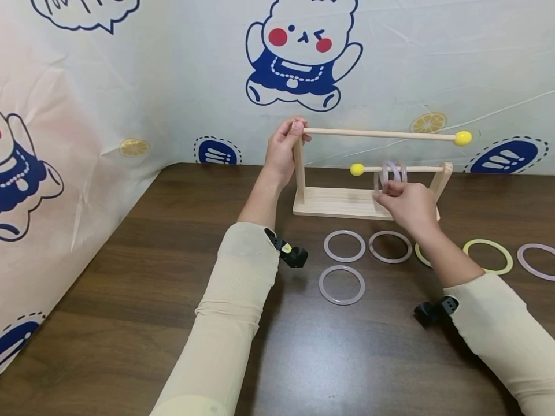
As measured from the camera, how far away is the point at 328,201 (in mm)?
553

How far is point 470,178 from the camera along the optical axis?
1.941 feet

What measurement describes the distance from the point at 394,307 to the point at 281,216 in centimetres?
27.4

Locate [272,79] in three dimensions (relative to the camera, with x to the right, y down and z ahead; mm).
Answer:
(-9, -253, 483)

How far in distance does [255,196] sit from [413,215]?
0.736 ft

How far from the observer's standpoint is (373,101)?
0.48m

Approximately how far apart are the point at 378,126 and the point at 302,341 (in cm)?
44.2

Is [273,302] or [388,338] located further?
[273,302]

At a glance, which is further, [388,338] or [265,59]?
[265,59]

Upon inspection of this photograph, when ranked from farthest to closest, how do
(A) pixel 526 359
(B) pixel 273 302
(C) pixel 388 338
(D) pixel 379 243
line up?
(D) pixel 379 243 → (B) pixel 273 302 → (C) pixel 388 338 → (A) pixel 526 359

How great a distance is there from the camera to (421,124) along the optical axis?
19.82 inches

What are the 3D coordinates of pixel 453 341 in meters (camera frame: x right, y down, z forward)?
(0.239, 0.201, 0.356)

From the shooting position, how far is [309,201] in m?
0.55

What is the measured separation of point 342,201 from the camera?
55.1cm

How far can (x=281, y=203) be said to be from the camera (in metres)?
0.59

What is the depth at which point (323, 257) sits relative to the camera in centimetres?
47.0

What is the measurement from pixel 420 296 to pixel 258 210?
28.6 cm

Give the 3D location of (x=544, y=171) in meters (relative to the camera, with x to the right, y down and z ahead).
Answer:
(0.570, -0.087, 0.547)

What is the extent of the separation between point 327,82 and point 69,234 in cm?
52.8

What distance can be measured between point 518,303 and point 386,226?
9.26 inches

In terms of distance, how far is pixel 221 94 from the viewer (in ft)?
1.76

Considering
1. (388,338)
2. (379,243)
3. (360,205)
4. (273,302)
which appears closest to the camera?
(388,338)

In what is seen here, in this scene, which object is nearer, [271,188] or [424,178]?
[271,188]
